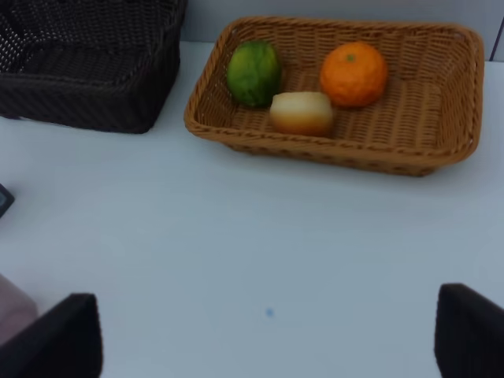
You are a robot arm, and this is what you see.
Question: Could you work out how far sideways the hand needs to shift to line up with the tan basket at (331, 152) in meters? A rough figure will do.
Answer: right by 0.07

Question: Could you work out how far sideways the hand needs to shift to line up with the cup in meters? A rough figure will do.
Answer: left by 0.22

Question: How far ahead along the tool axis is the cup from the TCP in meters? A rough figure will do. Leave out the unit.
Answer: 0.26

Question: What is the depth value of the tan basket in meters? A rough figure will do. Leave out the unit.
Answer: 0.46

